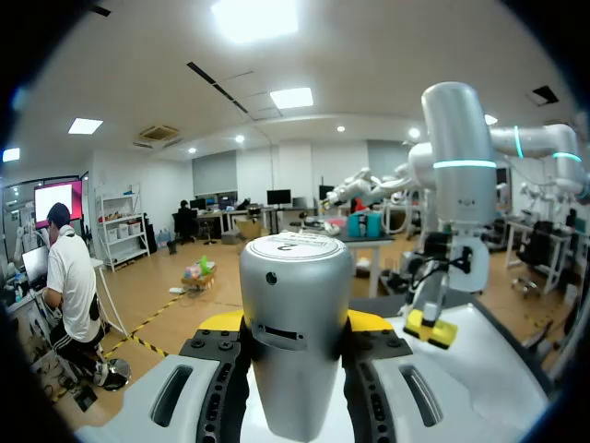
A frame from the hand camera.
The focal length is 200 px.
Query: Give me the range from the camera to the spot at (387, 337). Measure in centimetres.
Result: 7.0
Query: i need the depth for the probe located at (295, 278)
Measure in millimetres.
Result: 66
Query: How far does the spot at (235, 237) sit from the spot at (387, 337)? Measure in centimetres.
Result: 450.9
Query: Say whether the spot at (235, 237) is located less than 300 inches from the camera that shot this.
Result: yes
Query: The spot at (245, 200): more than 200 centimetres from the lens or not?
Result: yes
